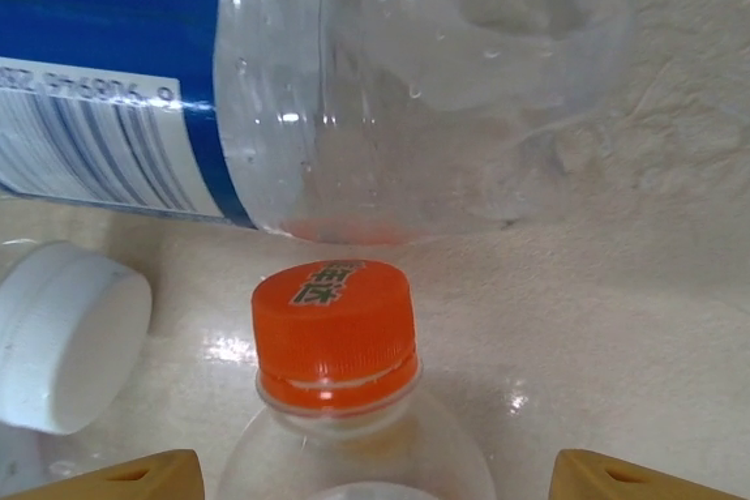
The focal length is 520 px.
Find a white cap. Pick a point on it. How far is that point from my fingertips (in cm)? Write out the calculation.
Where the fingertips would meet: at (376, 473), depth ≈ 9.4 cm
White cap: at (58, 336), depth ≈ 9.8 cm
Forward = object depth - fingertip depth = 9.8 - 9.4 = 0.4 cm
Right of the fingertips ≈ -6.1 cm
Down from the fingertips ≈ -2.5 cm
Total distance = √(forward² + right² + down²) = √(0.4² + (-6.1)² + (-2.5)²) = 6.6 cm
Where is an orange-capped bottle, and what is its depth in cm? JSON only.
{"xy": [313, 499], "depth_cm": 8.9}
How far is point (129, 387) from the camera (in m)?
0.14
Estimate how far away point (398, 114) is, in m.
0.06
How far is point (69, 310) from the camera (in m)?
0.10
